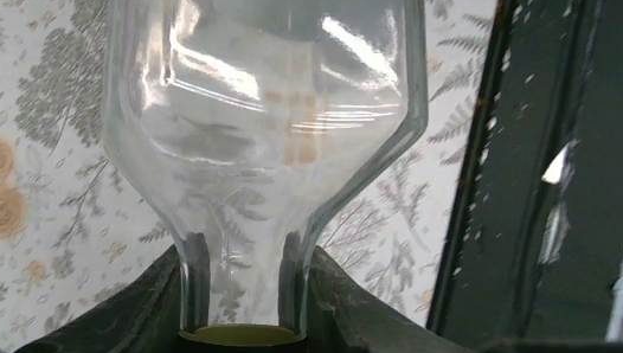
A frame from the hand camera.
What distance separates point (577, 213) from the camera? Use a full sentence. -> Point (577, 213) lies at roughly 39.9 centimetres from the camera.
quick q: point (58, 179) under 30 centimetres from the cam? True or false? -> false
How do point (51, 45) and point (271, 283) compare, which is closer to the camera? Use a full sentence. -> Of point (51, 45) and point (271, 283), the lower depth value goes to point (271, 283).
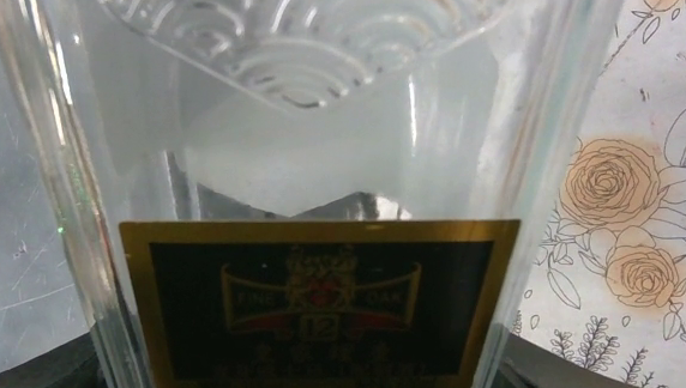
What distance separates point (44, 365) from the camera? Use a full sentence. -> Point (44, 365) lies at roughly 8.1 centimetres from the camera.
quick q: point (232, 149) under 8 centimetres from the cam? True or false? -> true
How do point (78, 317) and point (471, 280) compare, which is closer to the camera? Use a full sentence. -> Of point (78, 317) and point (471, 280), the lower depth value goes to point (471, 280).
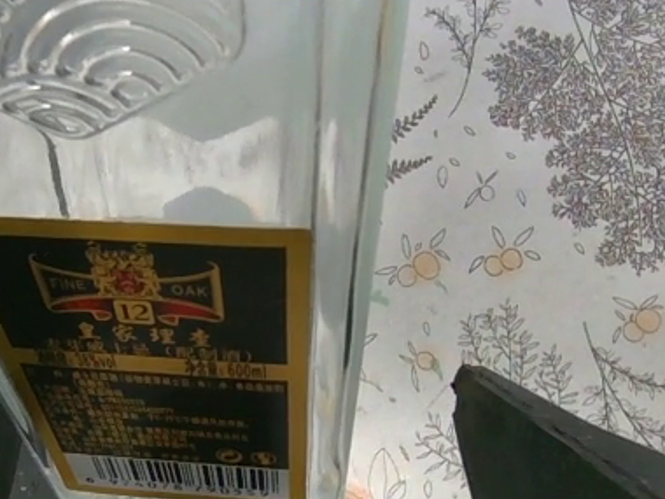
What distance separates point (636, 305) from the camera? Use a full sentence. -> Point (636, 305) lies at roughly 33.7 centimetres from the camera.
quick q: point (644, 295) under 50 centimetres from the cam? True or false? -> true
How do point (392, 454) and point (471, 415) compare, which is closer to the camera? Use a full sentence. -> Of point (392, 454) and point (471, 415), the lower depth value goes to point (471, 415).
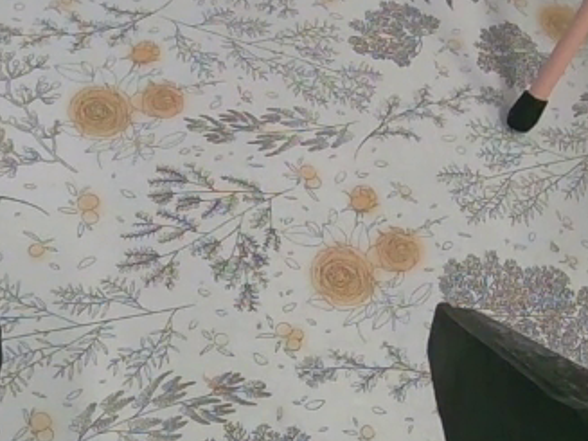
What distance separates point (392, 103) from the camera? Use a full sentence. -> Point (392, 103) lies at roughly 53.7 centimetres from the camera.
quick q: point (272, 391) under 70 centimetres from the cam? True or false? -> true
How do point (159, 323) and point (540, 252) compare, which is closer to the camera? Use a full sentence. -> Of point (159, 323) and point (540, 252), the lower depth value goes to point (159, 323).
